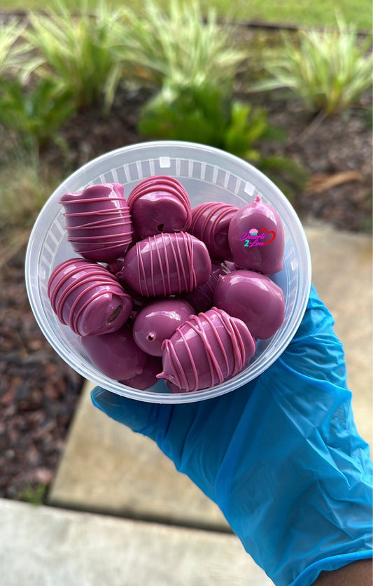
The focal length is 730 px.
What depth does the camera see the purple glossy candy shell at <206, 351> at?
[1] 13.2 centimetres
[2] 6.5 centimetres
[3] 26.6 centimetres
[3]

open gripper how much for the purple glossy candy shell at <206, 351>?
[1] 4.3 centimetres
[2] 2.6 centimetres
[2]

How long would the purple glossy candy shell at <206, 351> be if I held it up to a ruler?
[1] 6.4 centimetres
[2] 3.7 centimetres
[2]

